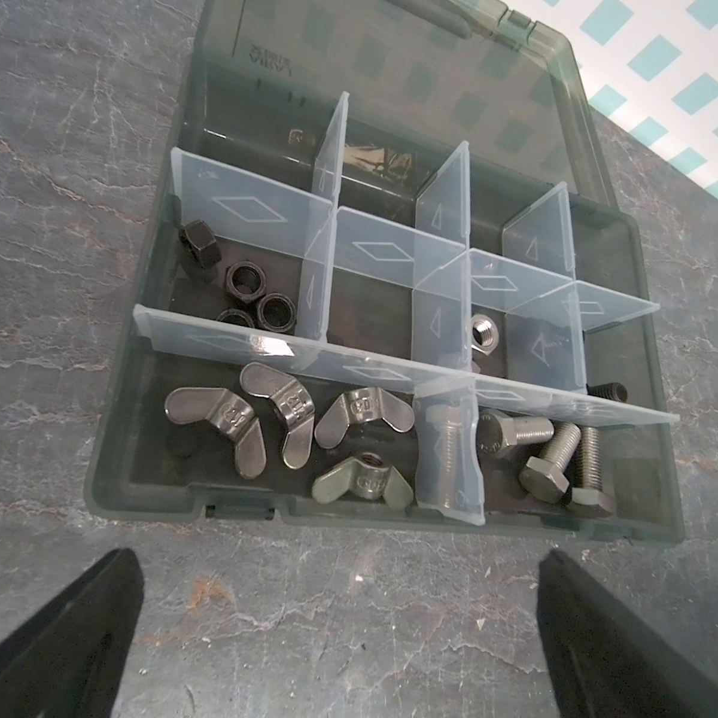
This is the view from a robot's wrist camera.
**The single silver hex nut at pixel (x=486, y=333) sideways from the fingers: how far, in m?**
0.101m to the right

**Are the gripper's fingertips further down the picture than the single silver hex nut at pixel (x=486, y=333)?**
yes

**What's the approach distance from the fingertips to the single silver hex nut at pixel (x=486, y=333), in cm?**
17.1cm

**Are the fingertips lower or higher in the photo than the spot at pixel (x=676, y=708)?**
higher

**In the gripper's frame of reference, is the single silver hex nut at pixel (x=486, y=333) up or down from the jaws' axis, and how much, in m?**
0.021m down

